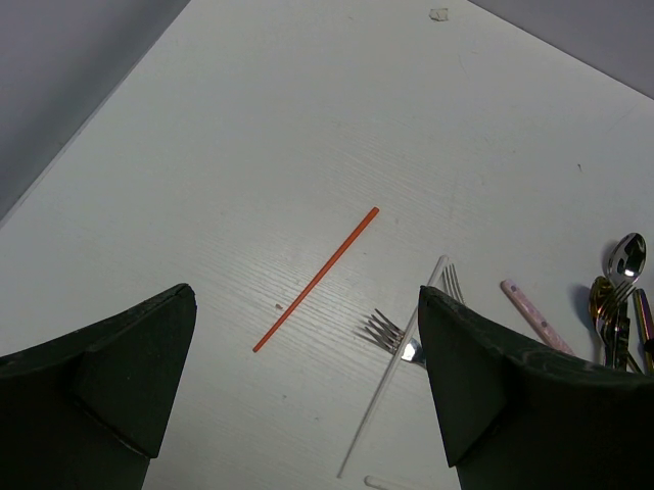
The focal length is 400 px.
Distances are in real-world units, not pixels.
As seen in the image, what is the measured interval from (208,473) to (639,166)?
0.602 meters

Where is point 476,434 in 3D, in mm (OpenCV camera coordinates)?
(37, 43, 93)

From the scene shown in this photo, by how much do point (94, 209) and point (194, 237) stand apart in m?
0.095

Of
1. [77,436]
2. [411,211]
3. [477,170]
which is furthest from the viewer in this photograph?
[477,170]

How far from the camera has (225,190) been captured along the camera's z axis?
1.307ft

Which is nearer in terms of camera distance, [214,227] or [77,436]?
[77,436]

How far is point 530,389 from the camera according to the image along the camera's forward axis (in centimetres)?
6.9

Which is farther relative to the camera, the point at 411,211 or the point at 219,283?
the point at 411,211

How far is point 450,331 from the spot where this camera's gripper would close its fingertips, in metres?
0.057

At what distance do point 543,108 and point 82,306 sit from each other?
562 millimetres

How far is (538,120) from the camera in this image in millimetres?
496

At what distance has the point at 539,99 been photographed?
1.662 feet

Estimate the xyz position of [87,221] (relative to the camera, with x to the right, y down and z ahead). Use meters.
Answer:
(-0.213, -0.026, 0.366)

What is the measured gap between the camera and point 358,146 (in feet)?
1.443

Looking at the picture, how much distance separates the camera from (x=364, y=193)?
0.424 metres

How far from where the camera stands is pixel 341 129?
1.452 ft

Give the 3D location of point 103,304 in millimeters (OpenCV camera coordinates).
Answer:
(-188, 49, 348)

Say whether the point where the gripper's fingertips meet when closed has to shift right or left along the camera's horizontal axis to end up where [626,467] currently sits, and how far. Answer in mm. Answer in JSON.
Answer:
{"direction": "right", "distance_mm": 46}

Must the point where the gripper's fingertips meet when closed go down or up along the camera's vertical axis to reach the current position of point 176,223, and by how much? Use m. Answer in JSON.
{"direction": "up", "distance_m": 0.041}

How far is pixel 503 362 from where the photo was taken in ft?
0.261

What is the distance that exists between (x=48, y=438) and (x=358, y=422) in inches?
12.70

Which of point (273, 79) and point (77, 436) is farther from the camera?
point (273, 79)

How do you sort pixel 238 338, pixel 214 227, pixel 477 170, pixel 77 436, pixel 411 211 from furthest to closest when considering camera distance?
pixel 477 170
pixel 411 211
pixel 214 227
pixel 238 338
pixel 77 436

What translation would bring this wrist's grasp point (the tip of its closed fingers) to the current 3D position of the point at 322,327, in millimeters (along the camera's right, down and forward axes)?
(8, 57, 227)

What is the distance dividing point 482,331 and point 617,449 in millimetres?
44

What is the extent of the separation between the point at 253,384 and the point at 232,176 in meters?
0.202

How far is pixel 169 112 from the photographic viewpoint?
41.2 cm
